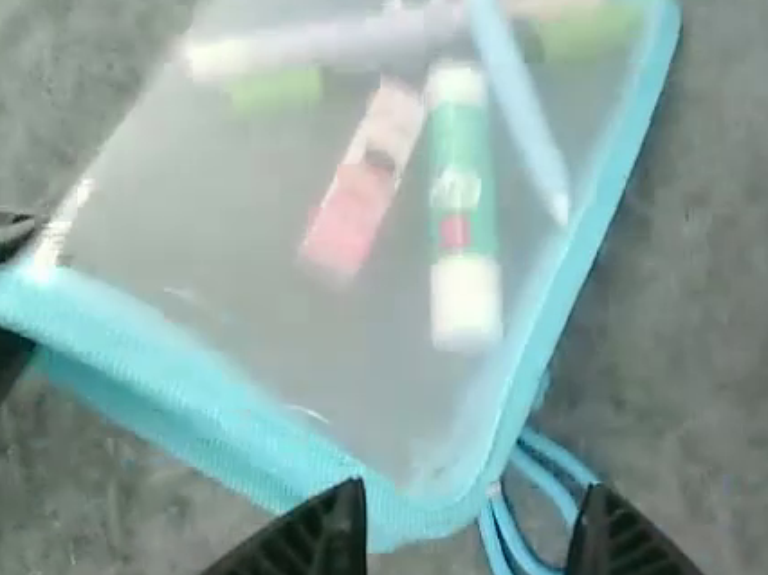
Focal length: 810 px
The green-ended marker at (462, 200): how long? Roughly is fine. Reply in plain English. 10 centimeters, roughly.
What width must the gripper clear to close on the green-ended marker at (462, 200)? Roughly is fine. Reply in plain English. roughly 2 centimeters
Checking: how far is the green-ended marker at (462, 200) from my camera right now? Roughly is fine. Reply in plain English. That's 27 centimeters.
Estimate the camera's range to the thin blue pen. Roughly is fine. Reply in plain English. The thin blue pen sits about 27 centimeters away.
